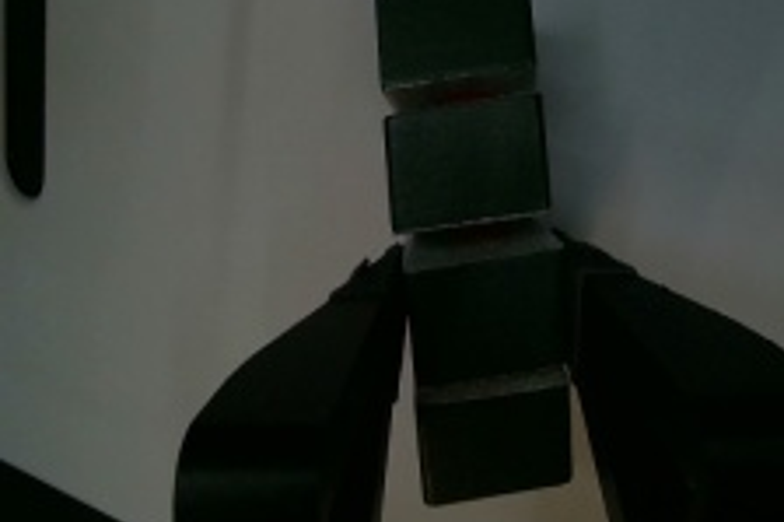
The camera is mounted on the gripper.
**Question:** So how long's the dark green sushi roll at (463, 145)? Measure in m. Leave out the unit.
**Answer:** 0.032

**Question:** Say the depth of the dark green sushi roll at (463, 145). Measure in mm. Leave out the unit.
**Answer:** 111

